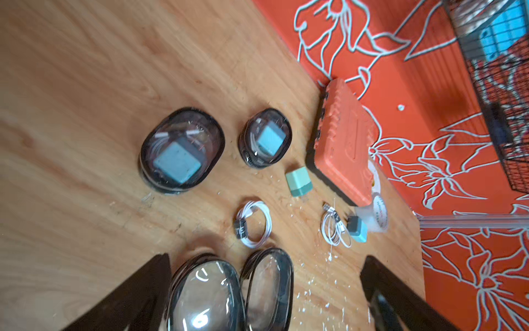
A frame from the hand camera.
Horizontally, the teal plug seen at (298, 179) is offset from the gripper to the right.
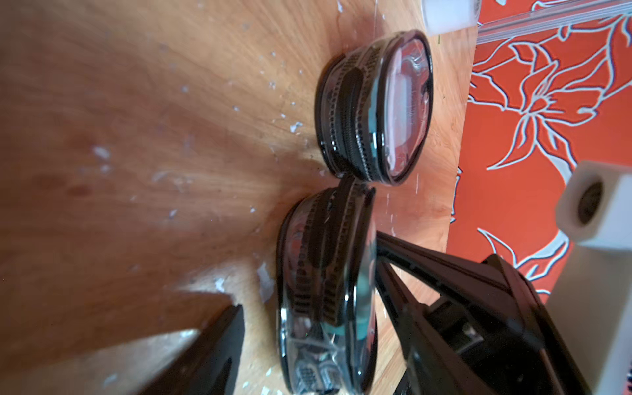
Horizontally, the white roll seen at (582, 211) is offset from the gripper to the right.
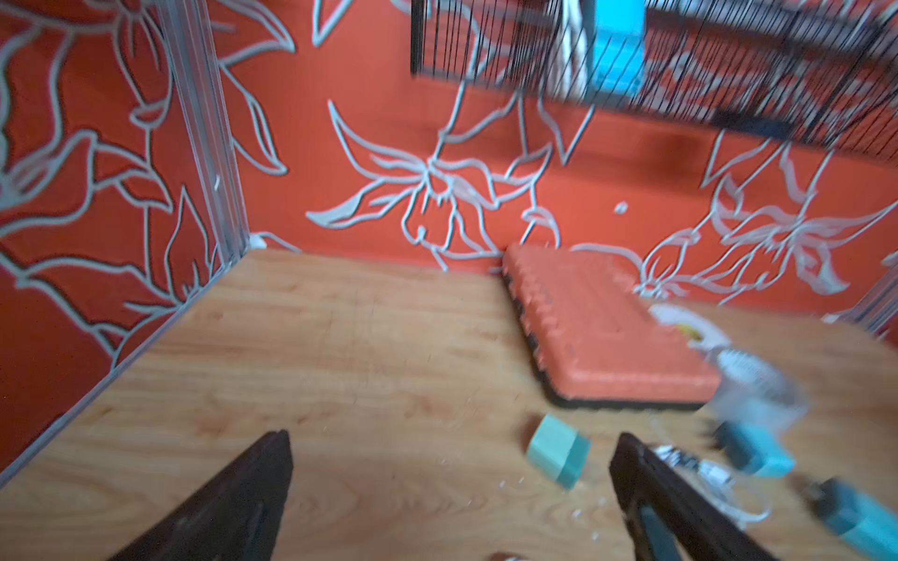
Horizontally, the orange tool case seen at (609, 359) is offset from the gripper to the right.
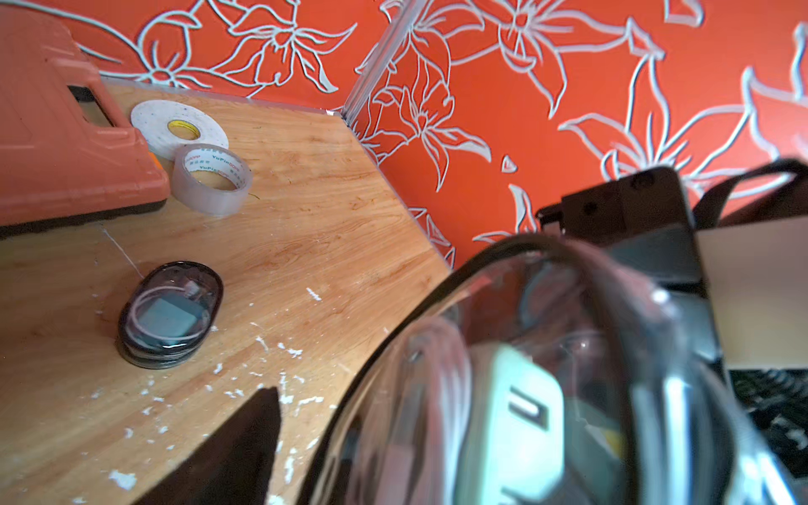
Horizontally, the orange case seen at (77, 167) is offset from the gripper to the left.
